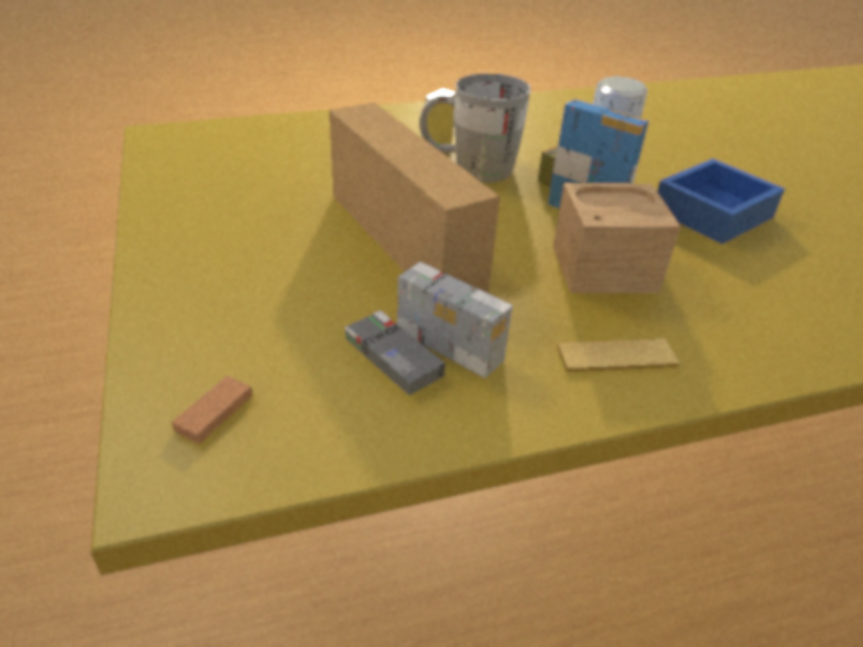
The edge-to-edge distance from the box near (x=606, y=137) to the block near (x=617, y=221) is 0.032 m.
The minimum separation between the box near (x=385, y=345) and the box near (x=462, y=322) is 0.006 m.
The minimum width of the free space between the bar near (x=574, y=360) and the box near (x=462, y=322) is 0.049 m.
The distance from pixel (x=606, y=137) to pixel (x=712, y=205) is 0.138 m.
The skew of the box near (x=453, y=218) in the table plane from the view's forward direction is 32 deg.
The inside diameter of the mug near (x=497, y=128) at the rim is 0.085 m.
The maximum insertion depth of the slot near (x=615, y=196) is 0.007 m.
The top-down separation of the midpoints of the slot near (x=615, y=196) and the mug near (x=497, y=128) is 0.228 m.
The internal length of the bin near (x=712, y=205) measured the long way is 0.086 m.
